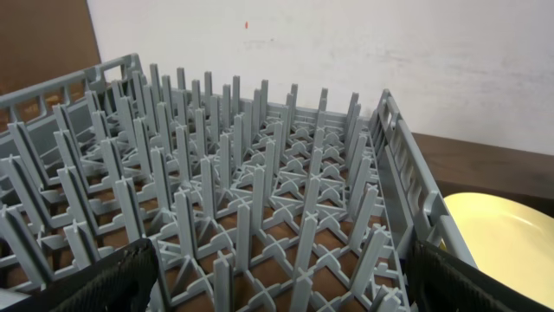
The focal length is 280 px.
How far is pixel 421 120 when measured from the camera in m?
0.57

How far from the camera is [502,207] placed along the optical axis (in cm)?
36.8

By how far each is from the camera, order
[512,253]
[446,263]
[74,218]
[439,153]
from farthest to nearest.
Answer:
[439,153] > [512,253] > [74,218] > [446,263]

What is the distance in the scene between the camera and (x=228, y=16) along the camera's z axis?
1.786ft

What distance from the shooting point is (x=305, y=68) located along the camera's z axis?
0.56 m

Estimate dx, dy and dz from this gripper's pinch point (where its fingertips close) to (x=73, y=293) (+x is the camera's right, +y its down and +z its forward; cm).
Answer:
(-4.5, -0.3, -3.4)

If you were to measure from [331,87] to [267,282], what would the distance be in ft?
1.39

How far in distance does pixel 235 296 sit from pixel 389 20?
50.0 cm

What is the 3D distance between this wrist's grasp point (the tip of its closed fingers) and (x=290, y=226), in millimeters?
224

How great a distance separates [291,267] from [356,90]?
412 mm

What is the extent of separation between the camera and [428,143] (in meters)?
0.55

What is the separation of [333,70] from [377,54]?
0.09 metres

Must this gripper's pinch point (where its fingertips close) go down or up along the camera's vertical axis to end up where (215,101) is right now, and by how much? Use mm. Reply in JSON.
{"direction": "up", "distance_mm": 118}

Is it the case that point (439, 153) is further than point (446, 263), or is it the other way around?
point (439, 153)

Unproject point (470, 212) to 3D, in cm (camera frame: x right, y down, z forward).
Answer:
(25.1, 7.4, 36.6)

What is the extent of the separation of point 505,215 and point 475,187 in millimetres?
77

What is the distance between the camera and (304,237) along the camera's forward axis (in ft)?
0.74

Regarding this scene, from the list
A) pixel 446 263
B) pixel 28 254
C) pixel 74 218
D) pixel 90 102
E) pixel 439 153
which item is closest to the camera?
pixel 446 263

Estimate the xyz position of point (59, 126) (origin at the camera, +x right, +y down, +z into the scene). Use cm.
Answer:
(-30.4, -4.2, 38.4)

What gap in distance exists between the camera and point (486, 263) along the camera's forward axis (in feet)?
1.00

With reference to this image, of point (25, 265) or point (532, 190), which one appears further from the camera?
point (532, 190)

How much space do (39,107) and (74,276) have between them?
41.0cm

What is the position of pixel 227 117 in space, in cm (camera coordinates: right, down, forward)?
(-8.9, -6.7, 48.2)

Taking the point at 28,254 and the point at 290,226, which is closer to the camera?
the point at 28,254

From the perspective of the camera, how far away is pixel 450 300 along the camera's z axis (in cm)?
7.2

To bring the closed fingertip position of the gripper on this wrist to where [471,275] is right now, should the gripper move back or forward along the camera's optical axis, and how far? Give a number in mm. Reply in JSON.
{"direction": "back", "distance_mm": 28}

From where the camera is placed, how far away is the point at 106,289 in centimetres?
7.2
